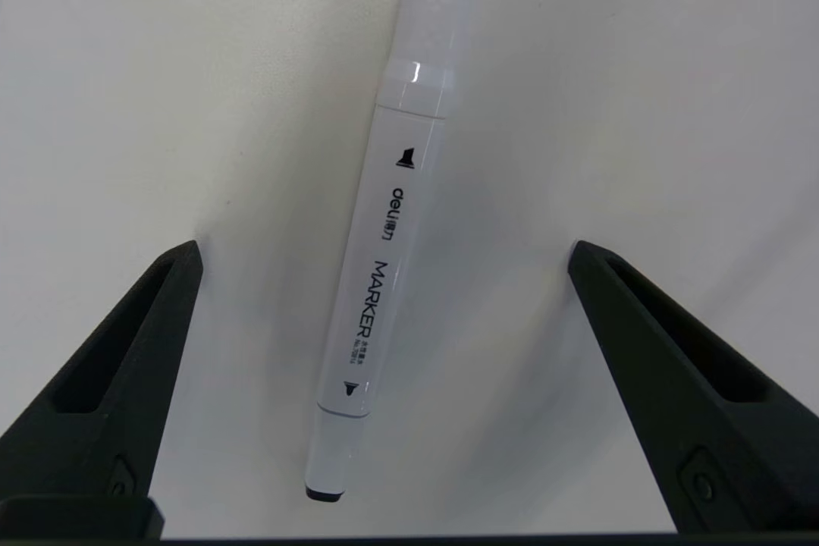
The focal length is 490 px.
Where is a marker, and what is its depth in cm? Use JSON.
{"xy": [413, 101], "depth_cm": 10.2}
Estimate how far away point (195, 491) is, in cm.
16.7
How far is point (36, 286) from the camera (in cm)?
13.9
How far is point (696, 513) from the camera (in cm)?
7.8
